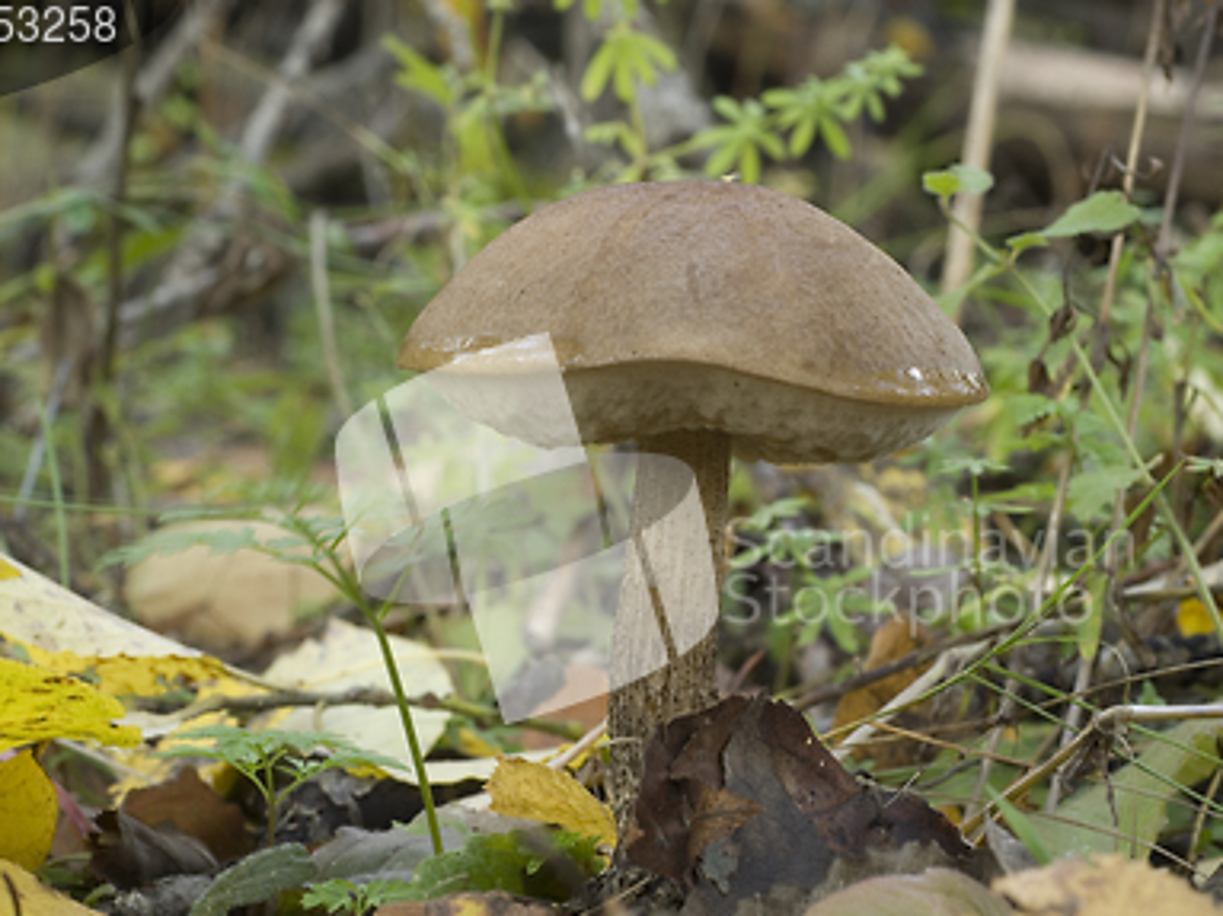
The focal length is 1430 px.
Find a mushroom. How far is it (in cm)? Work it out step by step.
Pixel: (694, 375)
Endpoints: (617, 815), (764, 189)
Apparent span = √((764 − 617)² + (815 − 189)²) = 643 px
Actual span ≈ 12.1 cm
Depth = focal length × actual span / apparent span = 1430 × 12.1 / 643 = 26.9 cm
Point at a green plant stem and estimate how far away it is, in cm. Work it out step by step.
Pixel: (397, 687)
Endpoints: (333, 550), (442, 850)
Apparent span = √((442 − 333)² + (850 − 550)²) = 319 px
Actual span ≈ 5.3 cm
Depth = focal length × actual span / apparent span = 1430 × 5.3 / 319 = 23.8 cm
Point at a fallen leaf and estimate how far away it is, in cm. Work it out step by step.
Pixel: (780, 799)
Endpoints: (640, 796), (956, 831)
Apparent span = √((956 − 640)² + (831 − 796)²) = 318 px
Actual span ≈ 5.9 cm
Depth = focal length × actual span / apparent span = 1430 × 5.9 / 318 = 26.5 cm
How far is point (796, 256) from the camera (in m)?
0.27
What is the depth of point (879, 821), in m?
0.26
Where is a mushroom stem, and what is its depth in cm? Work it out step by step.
Pixel: (681, 592)
Endpoints: (621, 834), (694, 432)
Apparent span = √((694 − 621)² + (834 − 432)²) = 409 px
Actual span ≈ 8.9 cm
Depth = focal length × actual span / apparent span = 1430 × 8.9 / 409 = 31.1 cm
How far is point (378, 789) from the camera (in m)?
0.35
